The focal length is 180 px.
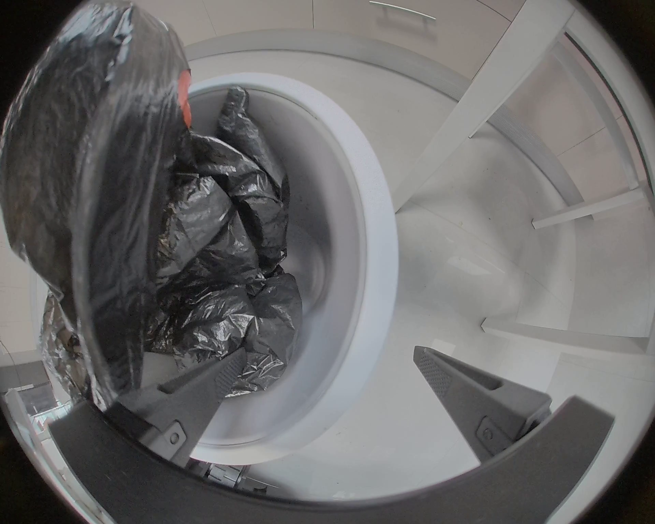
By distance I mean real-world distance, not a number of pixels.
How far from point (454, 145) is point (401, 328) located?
0.292 meters

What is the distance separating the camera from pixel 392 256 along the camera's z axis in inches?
2.25

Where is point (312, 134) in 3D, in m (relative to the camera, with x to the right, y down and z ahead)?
(-0.007, -0.058, 0.070)

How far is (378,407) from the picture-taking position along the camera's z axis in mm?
287

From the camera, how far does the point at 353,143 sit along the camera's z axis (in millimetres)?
60

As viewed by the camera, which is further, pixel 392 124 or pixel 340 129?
pixel 392 124

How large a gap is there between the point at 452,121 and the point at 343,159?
6.03 inches

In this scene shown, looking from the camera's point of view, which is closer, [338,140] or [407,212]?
[338,140]

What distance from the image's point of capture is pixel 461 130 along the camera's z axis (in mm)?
114

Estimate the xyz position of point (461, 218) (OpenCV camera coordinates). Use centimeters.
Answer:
(28.8, -9.4, 31.8)

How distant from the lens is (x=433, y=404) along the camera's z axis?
0.288 metres

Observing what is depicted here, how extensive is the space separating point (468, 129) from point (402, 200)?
15.8cm

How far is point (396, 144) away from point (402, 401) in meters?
0.548

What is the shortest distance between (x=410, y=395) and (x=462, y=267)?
0.941ft

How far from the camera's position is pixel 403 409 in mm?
287

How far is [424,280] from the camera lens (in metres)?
0.308

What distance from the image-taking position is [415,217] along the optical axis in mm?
316

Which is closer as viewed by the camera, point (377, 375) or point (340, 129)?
point (340, 129)

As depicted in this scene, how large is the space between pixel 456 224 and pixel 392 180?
165 mm

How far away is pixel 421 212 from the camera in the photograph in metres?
0.317

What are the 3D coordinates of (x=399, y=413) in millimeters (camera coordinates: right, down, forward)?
(154, 319, 286)
